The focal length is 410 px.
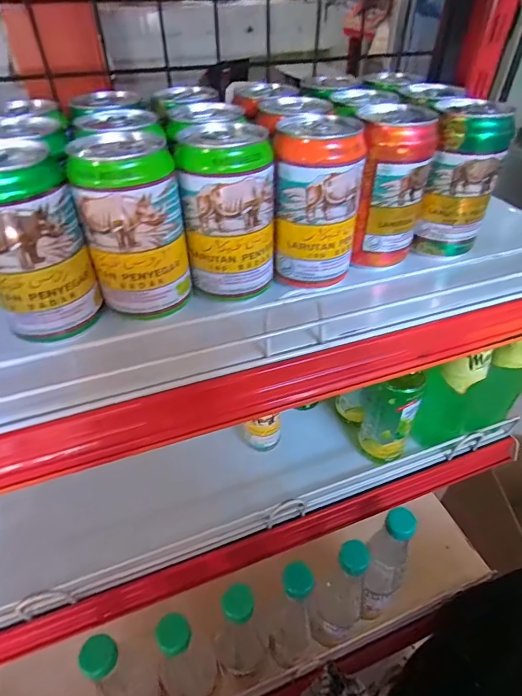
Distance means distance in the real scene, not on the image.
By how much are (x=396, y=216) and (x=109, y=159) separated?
21.1cm

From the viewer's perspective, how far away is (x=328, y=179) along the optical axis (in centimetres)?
26.7

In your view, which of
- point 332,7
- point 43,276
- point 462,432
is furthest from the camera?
point 462,432

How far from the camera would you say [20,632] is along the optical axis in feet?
1.298

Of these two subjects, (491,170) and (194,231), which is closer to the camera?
(194,231)

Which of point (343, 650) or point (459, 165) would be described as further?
point (343, 650)

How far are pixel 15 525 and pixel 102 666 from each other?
18.0cm

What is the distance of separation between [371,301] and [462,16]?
0.316 meters

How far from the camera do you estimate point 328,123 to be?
280 mm

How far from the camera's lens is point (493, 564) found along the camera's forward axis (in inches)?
30.23

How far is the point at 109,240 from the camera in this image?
0.834 feet

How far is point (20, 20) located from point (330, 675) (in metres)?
0.656

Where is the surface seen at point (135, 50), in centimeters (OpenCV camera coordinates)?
(-12.1, -28.8, 39.5)

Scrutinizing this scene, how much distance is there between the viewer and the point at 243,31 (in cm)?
41.4

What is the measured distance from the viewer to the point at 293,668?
52.8 centimetres

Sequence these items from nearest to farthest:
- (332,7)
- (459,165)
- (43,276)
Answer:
1. (43,276)
2. (459,165)
3. (332,7)

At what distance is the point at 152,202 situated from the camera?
0.246 metres

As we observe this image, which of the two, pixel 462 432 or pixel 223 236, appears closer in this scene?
pixel 223 236

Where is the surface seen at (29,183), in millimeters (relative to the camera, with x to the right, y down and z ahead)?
(-130, -92, 229)

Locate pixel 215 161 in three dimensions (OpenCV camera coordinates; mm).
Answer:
(-29, -118, 259)

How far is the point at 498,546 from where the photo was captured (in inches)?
30.27

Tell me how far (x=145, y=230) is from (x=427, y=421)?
0.390m

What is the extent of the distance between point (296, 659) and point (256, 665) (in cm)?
5.3
